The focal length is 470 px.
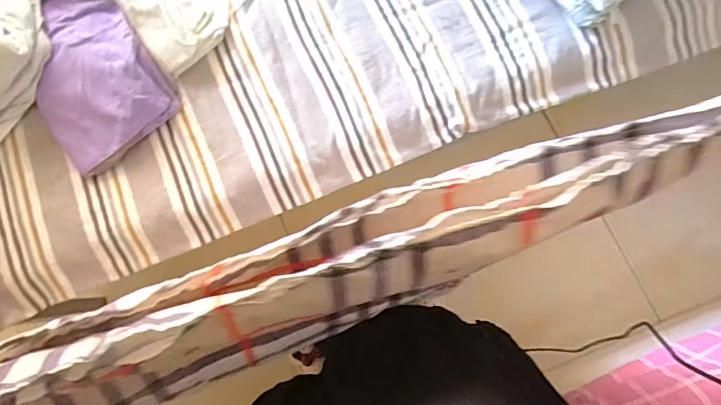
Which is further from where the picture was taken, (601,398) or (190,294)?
(601,398)

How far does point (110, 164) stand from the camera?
0.88m

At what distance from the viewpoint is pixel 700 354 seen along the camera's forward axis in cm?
95.8

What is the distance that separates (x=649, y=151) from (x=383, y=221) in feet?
0.65

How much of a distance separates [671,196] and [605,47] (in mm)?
836

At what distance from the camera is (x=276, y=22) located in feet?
3.02

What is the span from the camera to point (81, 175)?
0.87 metres

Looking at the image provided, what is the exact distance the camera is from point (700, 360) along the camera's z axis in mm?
940

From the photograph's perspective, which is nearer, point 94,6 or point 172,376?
point 172,376

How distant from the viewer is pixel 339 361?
0.72 metres

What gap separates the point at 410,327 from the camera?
2.165 ft

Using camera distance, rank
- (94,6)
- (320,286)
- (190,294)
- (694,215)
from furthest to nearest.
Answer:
1. (694,215)
2. (94,6)
3. (190,294)
4. (320,286)

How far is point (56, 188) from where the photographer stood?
867mm

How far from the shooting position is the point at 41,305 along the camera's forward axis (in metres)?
0.85

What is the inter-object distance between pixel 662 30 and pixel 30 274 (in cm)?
130.6

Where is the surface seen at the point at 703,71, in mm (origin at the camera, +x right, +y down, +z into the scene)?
(971, -379, 1433)

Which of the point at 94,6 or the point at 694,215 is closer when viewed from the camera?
the point at 94,6

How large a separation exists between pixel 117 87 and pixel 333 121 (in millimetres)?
416

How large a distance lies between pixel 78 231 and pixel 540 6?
1.01 meters

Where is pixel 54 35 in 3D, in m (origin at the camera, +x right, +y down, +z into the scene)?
(-0.608, -0.332, 0.860)

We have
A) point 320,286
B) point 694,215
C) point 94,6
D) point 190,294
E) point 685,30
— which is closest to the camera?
point 320,286

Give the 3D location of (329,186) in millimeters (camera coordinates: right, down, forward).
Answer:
(-62, -32, 910)

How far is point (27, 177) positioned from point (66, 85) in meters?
0.20
